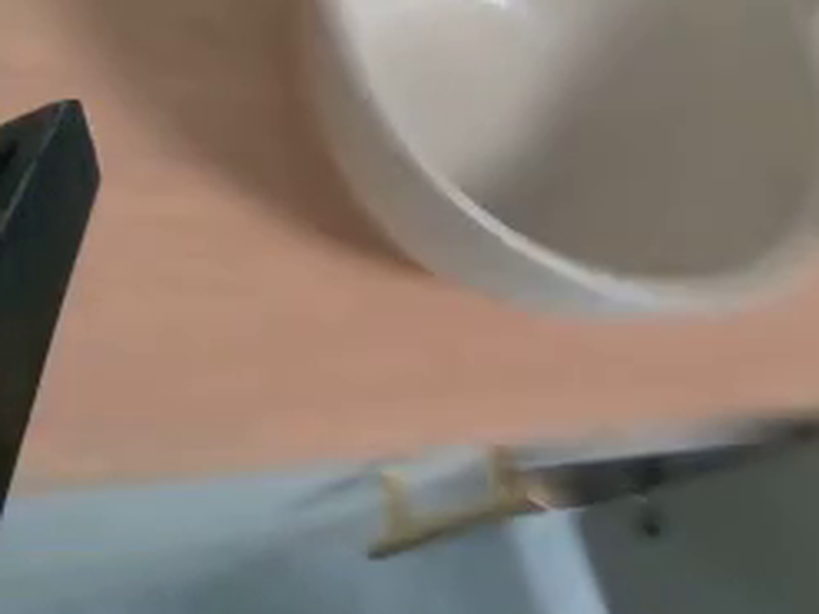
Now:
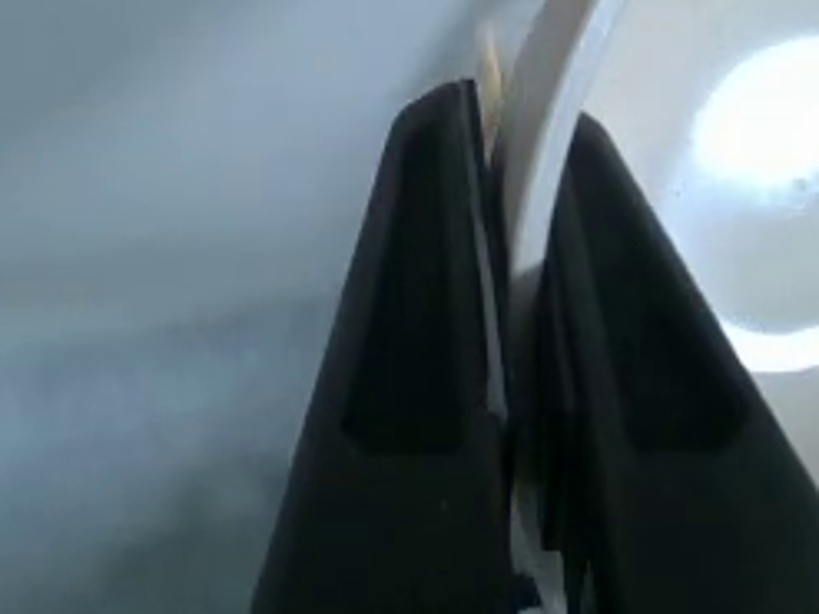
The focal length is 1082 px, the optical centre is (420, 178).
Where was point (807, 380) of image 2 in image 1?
out of view
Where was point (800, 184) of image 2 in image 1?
out of view
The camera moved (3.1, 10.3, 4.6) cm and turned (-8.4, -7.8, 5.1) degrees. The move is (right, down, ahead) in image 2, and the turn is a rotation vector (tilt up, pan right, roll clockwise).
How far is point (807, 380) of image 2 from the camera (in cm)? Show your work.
In image 1: out of view, so can't triangulate
Depth ≈ 17.6 cm
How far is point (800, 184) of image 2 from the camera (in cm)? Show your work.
In image 1: out of view, so can't triangulate
Depth ≈ 17.1 cm
